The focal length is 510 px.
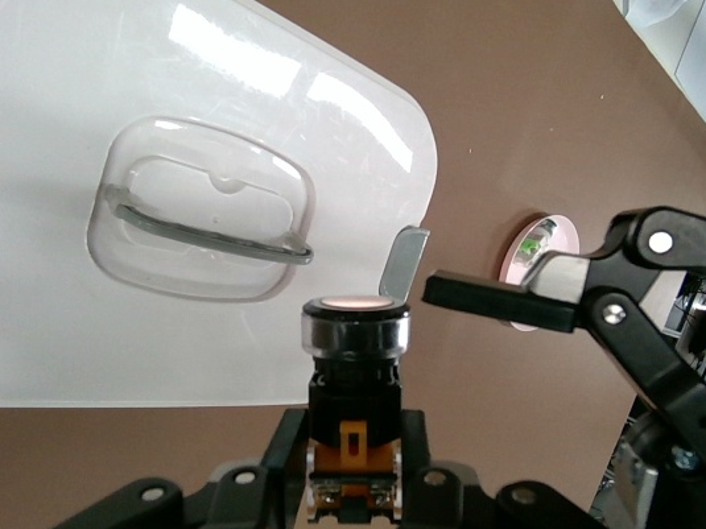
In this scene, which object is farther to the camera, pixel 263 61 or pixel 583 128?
pixel 583 128

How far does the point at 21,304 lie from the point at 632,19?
852mm

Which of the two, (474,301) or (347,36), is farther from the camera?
(347,36)

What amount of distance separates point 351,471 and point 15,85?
0.22m

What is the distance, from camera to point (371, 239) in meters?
0.36

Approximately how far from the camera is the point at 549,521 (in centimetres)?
9.8

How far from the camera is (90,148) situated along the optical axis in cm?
24.9

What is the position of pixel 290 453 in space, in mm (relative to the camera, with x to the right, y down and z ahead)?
(-16, 50, 136)

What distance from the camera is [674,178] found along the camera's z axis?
0.97 meters

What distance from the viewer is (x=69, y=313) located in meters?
0.27

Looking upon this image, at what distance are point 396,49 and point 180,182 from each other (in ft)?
1.06

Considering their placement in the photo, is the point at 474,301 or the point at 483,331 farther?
the point at 483,331

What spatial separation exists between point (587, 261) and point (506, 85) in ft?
1.64

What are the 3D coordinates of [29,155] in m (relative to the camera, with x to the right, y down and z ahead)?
(-0.144, -0.049, 0.236)

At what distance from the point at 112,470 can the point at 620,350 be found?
0.46m

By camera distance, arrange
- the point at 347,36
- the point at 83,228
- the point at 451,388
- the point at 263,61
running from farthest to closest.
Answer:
the point at 451,388 > the point at 347,36 > the point at 263,61 > the point at 83,228

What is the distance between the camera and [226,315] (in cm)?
31.8

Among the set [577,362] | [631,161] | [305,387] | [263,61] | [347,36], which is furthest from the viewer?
[577,362]

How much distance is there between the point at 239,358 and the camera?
33.2 centimetres

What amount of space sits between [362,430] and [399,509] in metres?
0.02

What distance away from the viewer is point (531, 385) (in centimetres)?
85.9

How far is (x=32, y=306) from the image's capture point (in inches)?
10.00

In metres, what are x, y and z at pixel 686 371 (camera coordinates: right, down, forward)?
(0.103, 0.033, 0.150)
